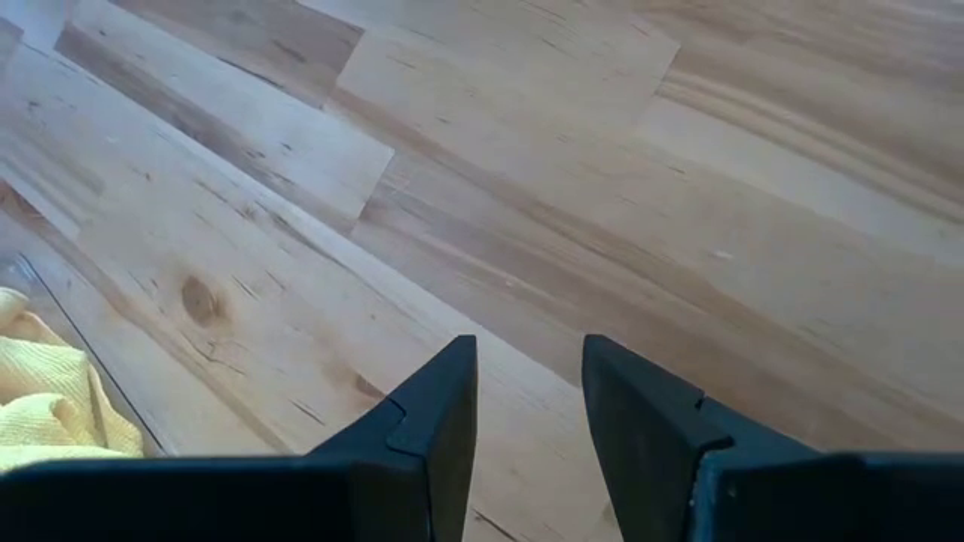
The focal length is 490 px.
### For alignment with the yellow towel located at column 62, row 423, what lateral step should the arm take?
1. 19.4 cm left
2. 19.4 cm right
1. 19.4 cm left

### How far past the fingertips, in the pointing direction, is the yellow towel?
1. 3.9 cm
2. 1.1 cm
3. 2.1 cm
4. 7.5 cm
4. 7.5 cm

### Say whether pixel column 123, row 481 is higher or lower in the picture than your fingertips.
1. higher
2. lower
2. lower

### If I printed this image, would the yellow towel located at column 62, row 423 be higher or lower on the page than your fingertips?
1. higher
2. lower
2. lower

